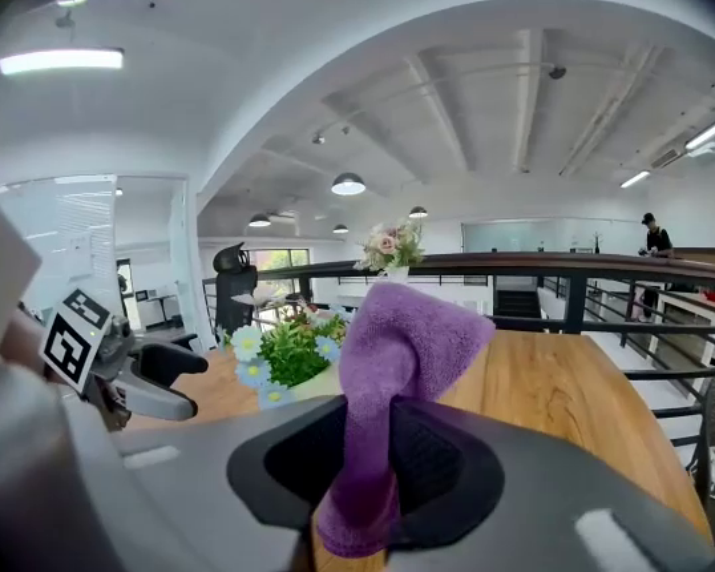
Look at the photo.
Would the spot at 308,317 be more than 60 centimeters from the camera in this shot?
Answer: no
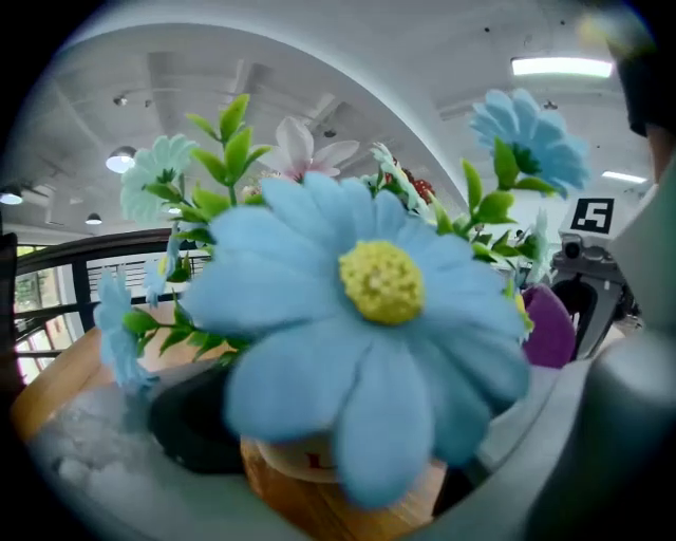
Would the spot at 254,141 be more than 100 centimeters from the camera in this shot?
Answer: yes
